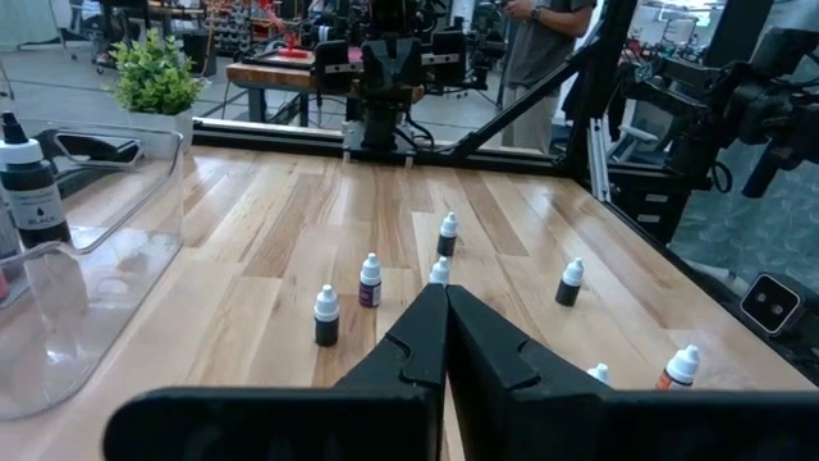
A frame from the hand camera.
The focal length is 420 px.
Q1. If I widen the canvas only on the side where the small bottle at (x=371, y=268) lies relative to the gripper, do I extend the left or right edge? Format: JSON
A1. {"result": "left"}

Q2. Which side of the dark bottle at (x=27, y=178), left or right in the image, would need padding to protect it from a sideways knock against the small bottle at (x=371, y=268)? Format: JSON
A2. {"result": "right"}

